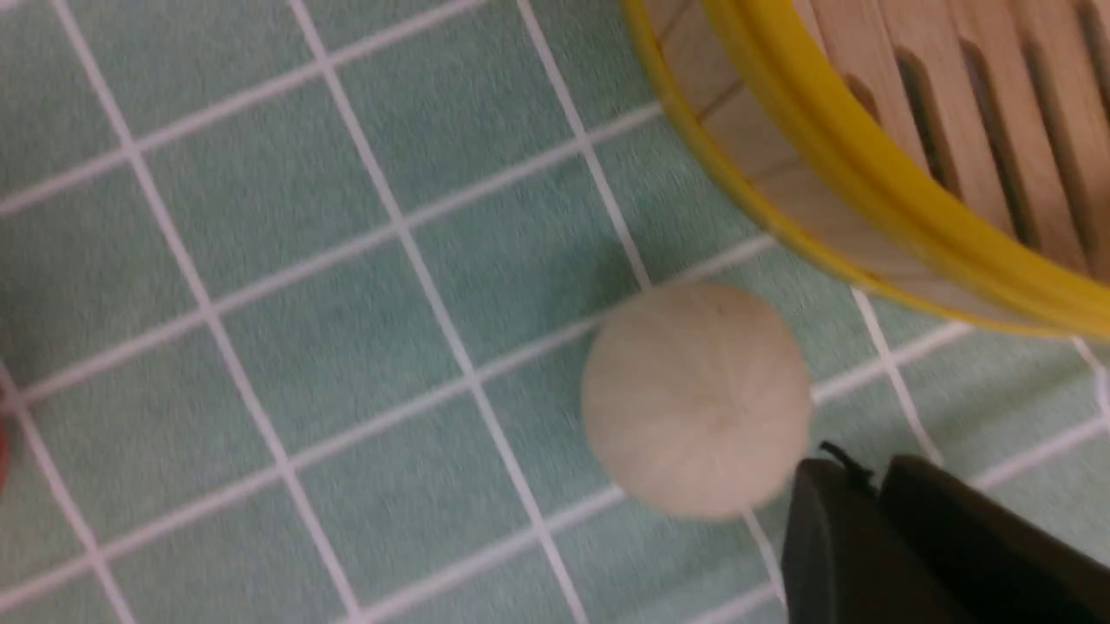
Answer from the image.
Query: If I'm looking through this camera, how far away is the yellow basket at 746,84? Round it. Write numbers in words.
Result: six inches
